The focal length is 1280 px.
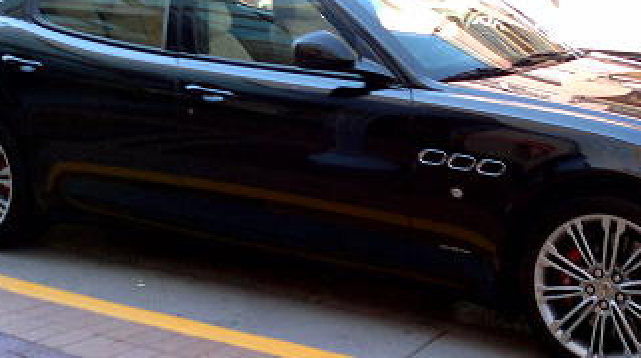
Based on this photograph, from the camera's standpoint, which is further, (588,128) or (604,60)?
(604,60)

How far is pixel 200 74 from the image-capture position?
5721mm

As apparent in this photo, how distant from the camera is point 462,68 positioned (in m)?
5.41

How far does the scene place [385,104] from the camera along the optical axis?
204 inches

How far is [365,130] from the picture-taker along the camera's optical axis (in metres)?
5.23

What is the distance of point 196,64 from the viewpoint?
5.77 m

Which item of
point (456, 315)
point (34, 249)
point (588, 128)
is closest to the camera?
point (588, 128)

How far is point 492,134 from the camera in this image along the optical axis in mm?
4939

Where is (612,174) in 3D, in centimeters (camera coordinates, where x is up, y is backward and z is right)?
(2, -466, 107)

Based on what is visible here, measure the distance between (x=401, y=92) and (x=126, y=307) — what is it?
1571 millimetres

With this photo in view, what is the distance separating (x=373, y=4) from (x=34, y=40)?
1.78 meters

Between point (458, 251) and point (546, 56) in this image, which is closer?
point (458, 251)

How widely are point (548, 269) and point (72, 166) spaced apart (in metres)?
2.44

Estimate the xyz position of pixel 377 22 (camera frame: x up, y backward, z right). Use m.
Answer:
(0.66, -5.38, 0.24)

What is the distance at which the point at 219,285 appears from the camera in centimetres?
605

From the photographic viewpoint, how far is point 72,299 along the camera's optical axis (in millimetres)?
5780

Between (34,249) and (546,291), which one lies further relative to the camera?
(34,249)

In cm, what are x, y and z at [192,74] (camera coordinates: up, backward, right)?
(47, -574, -57)

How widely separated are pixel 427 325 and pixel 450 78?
1068mm

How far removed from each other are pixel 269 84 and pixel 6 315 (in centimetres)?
147

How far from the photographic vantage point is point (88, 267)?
6.36m

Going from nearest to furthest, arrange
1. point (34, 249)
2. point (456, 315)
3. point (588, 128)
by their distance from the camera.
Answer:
point (588, 128) → point (456, 315) → point (34, 249)

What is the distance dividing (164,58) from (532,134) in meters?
1.86
